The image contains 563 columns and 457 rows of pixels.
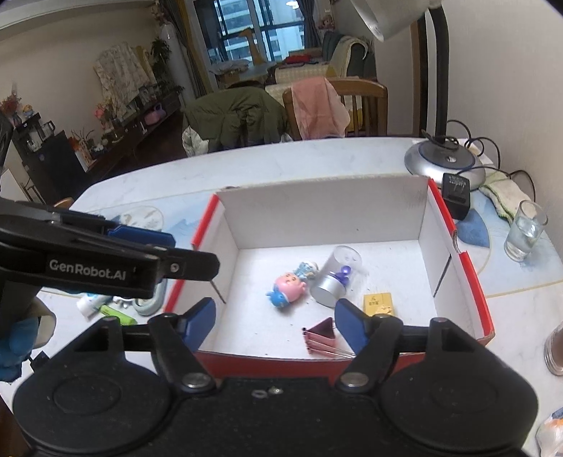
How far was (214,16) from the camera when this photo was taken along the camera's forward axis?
3617 mm

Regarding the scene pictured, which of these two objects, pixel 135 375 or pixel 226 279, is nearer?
pixel 135 375

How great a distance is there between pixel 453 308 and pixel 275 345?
202mm

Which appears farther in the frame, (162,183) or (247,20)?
(247,20)

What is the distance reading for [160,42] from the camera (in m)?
3.457

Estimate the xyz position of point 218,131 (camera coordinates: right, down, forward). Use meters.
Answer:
(-0.333, -0.520, 1.338)

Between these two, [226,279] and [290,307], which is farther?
[226,279]

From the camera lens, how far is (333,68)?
2143 mm

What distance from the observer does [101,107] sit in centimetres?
265.2

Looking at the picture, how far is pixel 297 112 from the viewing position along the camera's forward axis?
3.608 ft

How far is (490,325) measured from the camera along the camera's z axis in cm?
15.1

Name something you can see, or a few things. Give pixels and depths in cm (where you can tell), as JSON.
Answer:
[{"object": "small yellow box", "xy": [380, 304], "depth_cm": 26.9}, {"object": "brown-filled bottle", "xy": [558, 351]}, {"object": "red-rimmed white cardboard box", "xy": [476, 293], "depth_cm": 17.7}, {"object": "black adapter", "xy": [457, 194], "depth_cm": 36.4}]

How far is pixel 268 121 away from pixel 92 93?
9.665ft

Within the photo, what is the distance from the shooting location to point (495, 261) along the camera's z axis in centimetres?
30.1

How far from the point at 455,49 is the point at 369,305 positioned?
2.839ft

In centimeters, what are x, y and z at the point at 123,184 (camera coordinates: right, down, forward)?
(-49.0, -14.2, 72.7)

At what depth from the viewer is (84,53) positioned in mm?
2197

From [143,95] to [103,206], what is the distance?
12.438 feet
